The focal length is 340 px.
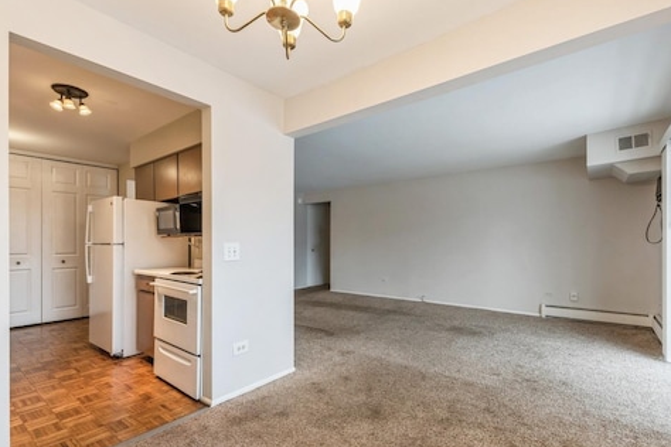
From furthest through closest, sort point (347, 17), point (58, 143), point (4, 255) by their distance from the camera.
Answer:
point (58, 143) > point (4, 255) > point (347, 17)

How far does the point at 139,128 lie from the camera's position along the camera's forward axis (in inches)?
148

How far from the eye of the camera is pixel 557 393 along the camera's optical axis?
2.46 metres

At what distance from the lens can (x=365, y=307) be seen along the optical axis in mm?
5882

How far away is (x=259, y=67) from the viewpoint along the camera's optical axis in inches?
97.4

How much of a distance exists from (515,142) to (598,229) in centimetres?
190

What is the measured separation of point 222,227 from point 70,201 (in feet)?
13.3

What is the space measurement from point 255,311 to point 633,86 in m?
3.52

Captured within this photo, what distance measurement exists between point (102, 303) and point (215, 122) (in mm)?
2408

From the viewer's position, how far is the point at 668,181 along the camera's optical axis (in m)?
3.17

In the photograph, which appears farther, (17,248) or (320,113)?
(17,248)

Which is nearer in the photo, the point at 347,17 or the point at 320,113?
the point at 347,17

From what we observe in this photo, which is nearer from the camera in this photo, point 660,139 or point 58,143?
point 660,139

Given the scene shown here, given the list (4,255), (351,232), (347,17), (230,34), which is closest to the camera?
(347,17)

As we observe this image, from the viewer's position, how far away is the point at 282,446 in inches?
72.7

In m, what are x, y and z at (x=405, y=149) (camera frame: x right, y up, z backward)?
(0.94, 0.97, -4.57)

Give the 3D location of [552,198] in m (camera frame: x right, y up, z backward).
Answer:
(3.28, 0.36, -5.10)

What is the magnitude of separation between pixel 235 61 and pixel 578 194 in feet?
16.1

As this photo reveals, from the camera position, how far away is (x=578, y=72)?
8.42 ft

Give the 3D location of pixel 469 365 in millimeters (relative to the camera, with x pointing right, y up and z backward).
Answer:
(1249, -1332, -3075)

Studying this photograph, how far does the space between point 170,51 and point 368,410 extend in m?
2.67

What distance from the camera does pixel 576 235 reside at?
488 cm

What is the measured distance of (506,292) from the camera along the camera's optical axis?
17.8ft
